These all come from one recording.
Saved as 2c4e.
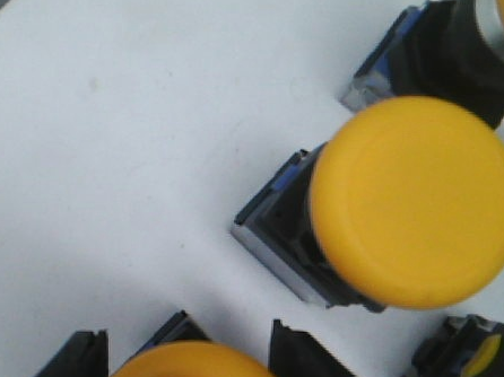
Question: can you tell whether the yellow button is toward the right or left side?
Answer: right

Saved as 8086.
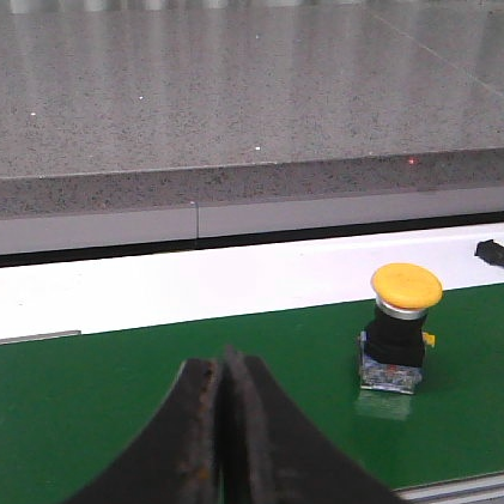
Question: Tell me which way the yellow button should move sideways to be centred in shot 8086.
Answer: left

